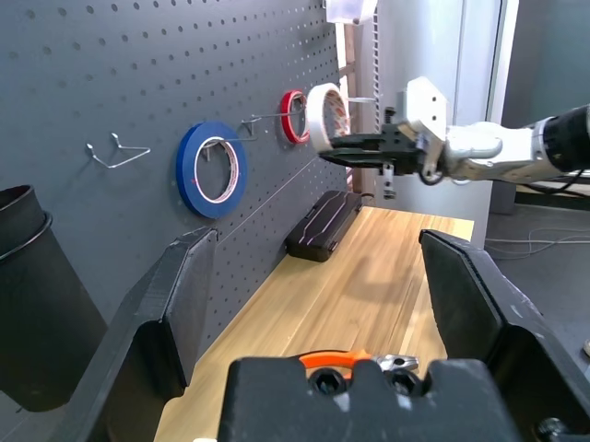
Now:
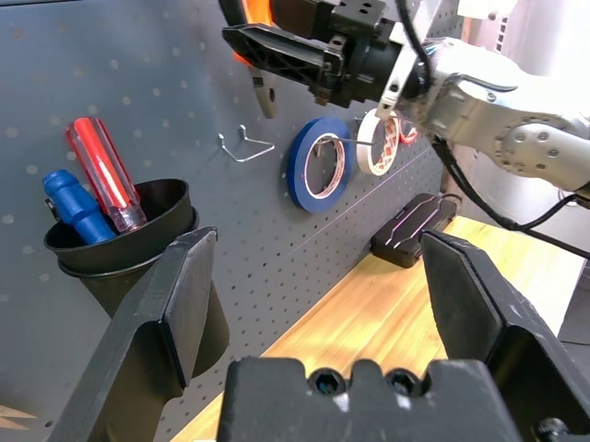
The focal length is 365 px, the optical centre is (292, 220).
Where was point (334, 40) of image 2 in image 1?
moved
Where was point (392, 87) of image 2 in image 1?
moved
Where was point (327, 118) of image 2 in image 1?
[210, 121]
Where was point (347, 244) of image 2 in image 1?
[260, 248]
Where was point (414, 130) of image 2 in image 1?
[307, 129]
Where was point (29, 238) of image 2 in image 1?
out of view
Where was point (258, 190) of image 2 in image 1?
[146, 199]
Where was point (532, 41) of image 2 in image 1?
[400, 45]
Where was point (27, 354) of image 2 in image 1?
out of view
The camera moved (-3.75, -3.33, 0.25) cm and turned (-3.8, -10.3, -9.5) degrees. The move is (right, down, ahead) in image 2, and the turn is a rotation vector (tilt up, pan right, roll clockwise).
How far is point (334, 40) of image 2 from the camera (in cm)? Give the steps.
In image 1: it moved, so can't triangulate
Estimated depth ≈ 23.1 cm
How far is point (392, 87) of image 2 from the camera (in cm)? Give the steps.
In image 1: it moved, so can't triangulate
Estimated depth ≈ 23.2 cm
